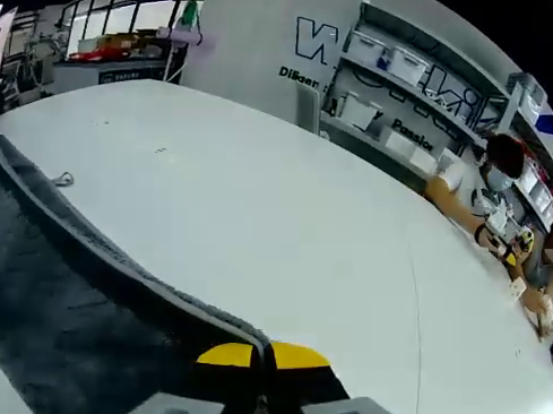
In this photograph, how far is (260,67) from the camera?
2.223m

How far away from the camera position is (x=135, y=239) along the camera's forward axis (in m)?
0.216

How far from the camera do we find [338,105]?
190.1 centimetres

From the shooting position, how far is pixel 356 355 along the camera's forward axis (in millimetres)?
194

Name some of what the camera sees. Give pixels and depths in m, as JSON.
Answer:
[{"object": "white table", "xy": [274, 218], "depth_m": 0.331}]

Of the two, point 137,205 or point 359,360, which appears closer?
point 359,360

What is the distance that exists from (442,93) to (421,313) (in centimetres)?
249.6

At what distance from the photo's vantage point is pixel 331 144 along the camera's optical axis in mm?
833

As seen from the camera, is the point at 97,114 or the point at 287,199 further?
the point at 97,114

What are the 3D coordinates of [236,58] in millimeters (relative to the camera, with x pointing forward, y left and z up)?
(2183, 400, 1626)

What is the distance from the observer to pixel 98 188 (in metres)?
0.252

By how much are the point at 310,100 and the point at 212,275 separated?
1.180 m

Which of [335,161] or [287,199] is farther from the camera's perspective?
[335,161]

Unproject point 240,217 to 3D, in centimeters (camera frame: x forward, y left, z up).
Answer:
(30.7, 4.7, -1.4)

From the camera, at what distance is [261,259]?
260 mm

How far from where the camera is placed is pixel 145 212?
25.2 cm

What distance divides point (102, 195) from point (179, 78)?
8.833 feet

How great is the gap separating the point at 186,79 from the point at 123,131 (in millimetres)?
2454
